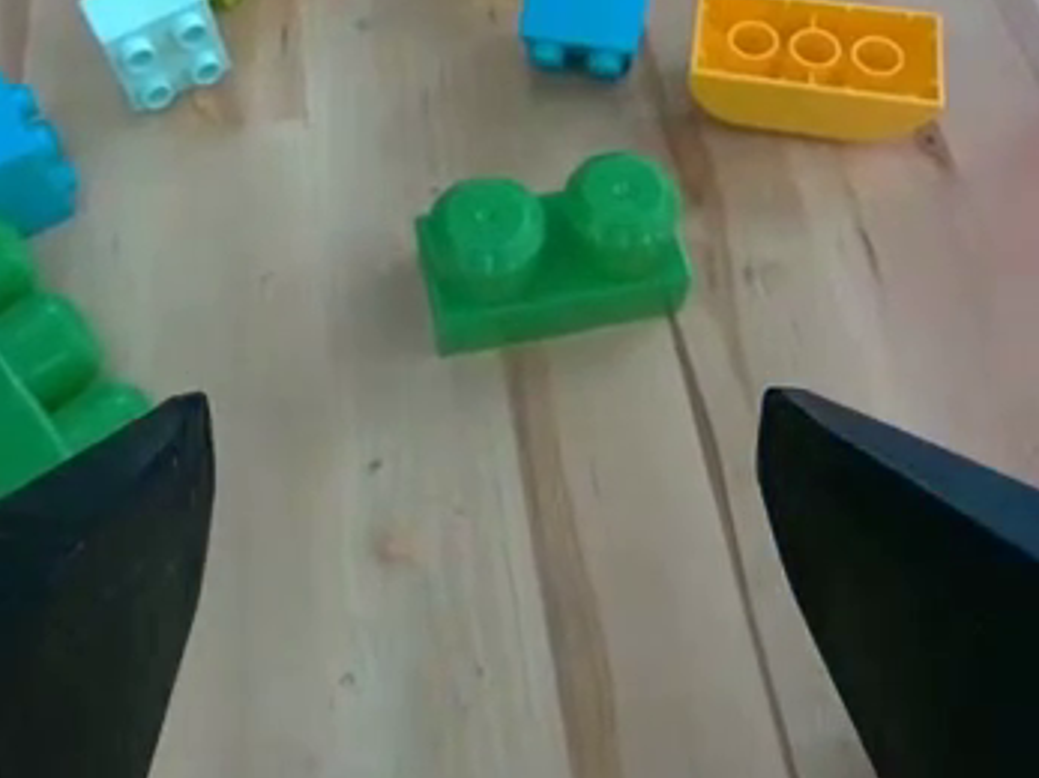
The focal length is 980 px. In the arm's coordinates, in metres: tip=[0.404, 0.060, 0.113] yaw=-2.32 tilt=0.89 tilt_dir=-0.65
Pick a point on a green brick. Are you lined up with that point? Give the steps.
Green brick: at (555, 246)
Going straight down, the gripper lands at: (535, 646)
Gap right in the image ~ 0.010 m
Gap up in the image ~ 0.085 m
Image right, in the arm's axes = (cos(yaw), sin(yaw)) = (cos(-2.32), sin(-2.32)) = (-0.681, -0.732)
Image up, in the arm's axes = (-sin(yaw), cos(yaw)) = (0.732, -0.681)
Move = gap right * image right + gap up * image up = 0.010 * (-0.681, -0.732) + 0.085 * (0.732, -0.681) = (0.055, -0.065) m
Target = tip + move = (0.404, 0.060) + (0.055, -0.065) = (0.459, -0.005) m
Distance to move = sqrt(0.055**2 + (-0.065)**2) = 0.085 m
Lined up (within 0.02 m)? 0.085 >= 0.02, so no
